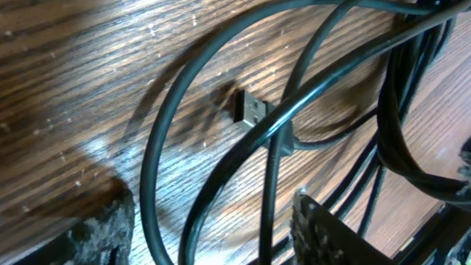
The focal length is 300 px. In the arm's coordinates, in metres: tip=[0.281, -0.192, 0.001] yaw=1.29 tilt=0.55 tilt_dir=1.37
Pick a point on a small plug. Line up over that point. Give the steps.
Small plug: pixel (253, 109)
Spot straight below the gripper: (191, 180)
Gap right in the picture ≈ 0.024 m
Gap up in the picture ≈ 0.024 m
Picture right, in the arm's axes = (cos(yaw), sin(yaw)) = (cos(1.29), sin(1.29)) = (0.277, 0.961)
Picture up, in the arm's axes = (-sin(yaw), cos(yaw)) = (-0.961, 0.277)
Move = gap right × picture right + gap up × picture up = 0.024 × (0.277, 0.961) + 0.024 × (-0.961, 0.277) = (-0.016, 0.030) m
Target = tip + move = (0.281, -0.192) + (-0.016, 0.030) = (0.265, -0.162) m
Distance to move = √((-0.016)² + 0.030²) = 0.034 m
Lined up to begin with (within 0.02 m)? 0.034 ≥ 0.02, so no
